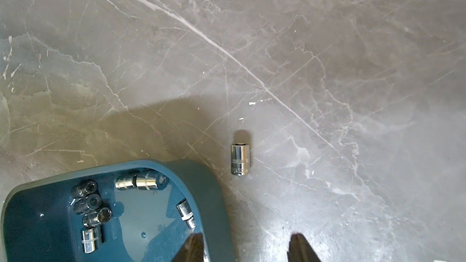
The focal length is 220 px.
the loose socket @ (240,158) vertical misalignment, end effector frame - 1.4 in down.
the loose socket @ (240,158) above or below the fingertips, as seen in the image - Above.
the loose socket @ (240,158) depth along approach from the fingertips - 4.4 in.
